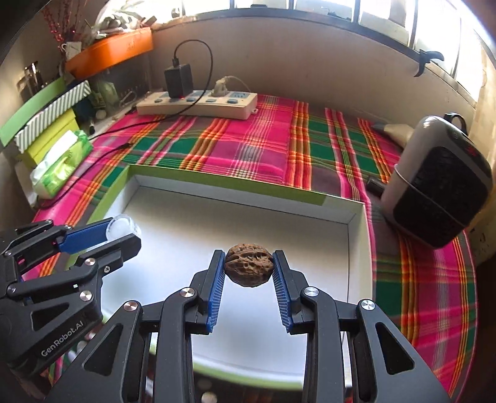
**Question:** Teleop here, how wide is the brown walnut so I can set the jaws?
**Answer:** 1.1 inches

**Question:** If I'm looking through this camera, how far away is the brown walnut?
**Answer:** 4.0 inches

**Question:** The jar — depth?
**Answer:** 4.9 inches

